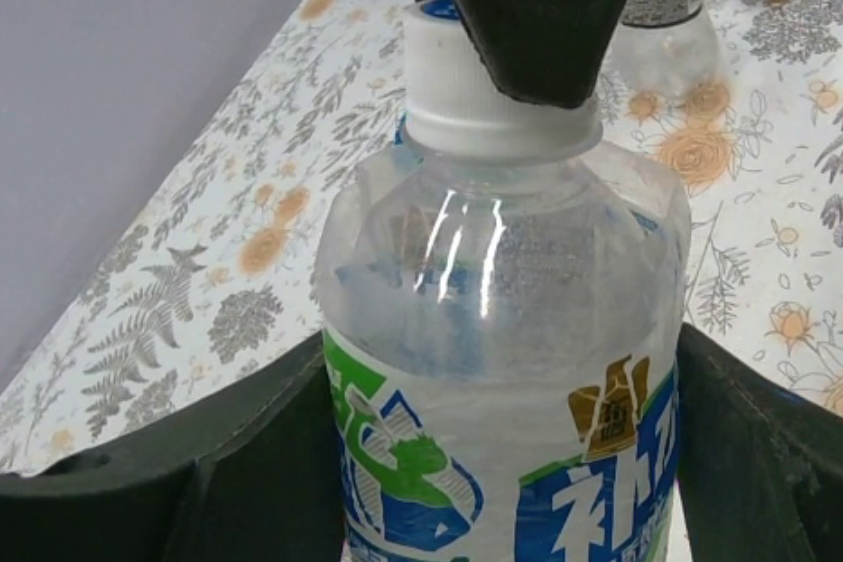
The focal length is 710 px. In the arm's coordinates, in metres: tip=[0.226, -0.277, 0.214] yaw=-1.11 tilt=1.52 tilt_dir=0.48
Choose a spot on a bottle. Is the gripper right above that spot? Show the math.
Bottle: at (500, 261)
Where the gripper would land: (519, 334)
Error right in the picture ≈ 0.017 m (as if seen from straight overhead; perspective puts the point's pixel left of the landing spot)
Error up in the picture ≈ -0.016 m (as if seen from straight overhead; perspective puts the point's pixel above the landing spot)
Picture right, in the arm's axes = (cos(yaw), sin(yaw)) = (cos(-1.11), sin(-1.11)) = (0.445, -0.896)
Picture up, in the arm's axes = (-sin(yaw), cos(yaw)) = (0.896, 0.445)
Move = error right × picture right + error up × picture up = 0.017 × (0.445, -0.896) + (-0.016) × (0.896, 0.445) = (-0.007, -0.022) m
Goal = tip + move = (0.226, -0.277) + (-0.007, -0.022) = (0.219, -0.299) m
Distance to move = √((-0.007)² + (-0.022)²) = 0.023 m
Lined up (within 0.02 m)? 0.023 ≥ 0.02, so no
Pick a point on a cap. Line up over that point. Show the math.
Cap: at (461, 116)
Where the gripper would land: (519, 334)
Error right in the picture ≈ 0.016 m (as if seen from straight overhead; perspective puts the point's pixel left of the landing spot)
Error up in the picture ≈ 0.002 m
Picture right, in the arm's axes = (cos(yaw), sin(yaw)) = (cos(-1.11), sin(-1.11)) = (0.445, -0.896)
Picture up, in the arm's axes = (-sin(yaw), cos(yaw)) = (0.896, 0.445)
Move = error right × picture right + error up × picture up = 0.016 × (0.445, -0.896) + 0.002 × (0.896, 0.445) = (0.009, -0.013) m
Goal = tip + move = (0.226, -0.277) + (0.009, -0.013) = (0.235, -0.290) m
Distance to move = √(0.009² + (-0.013)²) = 0.016 m
Lined up already (within 0.02 m)? 0.016 < 0.02, so yes
